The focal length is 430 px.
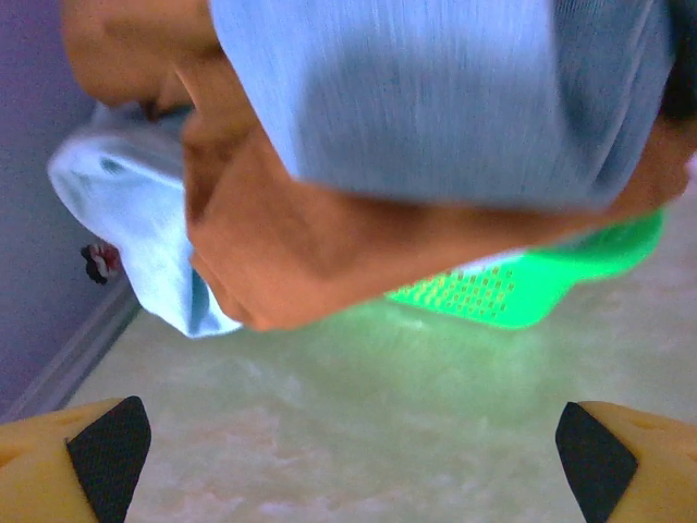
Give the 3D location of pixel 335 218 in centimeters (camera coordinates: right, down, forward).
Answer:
(-0.5, -1.9, 18.7)

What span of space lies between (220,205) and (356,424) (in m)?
0.145

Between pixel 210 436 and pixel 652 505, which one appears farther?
pixel 210 436

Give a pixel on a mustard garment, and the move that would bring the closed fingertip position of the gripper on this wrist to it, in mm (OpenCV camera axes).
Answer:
[305, 251], offset (-20, -34, 95)

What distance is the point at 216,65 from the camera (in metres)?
0.216

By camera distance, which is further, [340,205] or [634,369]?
[634,369]

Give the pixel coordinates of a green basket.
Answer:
(512, 288)

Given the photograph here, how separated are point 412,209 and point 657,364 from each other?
0.214 metres

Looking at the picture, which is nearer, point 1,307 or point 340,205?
point 340,205

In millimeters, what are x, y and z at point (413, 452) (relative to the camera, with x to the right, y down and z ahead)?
(36, 105, 235)

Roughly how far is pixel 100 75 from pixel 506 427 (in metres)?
0.300

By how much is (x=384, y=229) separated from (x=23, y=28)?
27.6 cm

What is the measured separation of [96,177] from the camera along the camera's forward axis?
0.770ft

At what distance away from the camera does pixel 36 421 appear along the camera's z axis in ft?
0.253

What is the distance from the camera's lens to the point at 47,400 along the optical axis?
0.878 ft

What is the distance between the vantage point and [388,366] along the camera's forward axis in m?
0.276

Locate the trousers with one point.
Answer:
(436, 98)

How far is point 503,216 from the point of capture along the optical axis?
0.547 ft

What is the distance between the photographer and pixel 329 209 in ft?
0.618

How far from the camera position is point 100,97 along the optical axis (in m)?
0.248
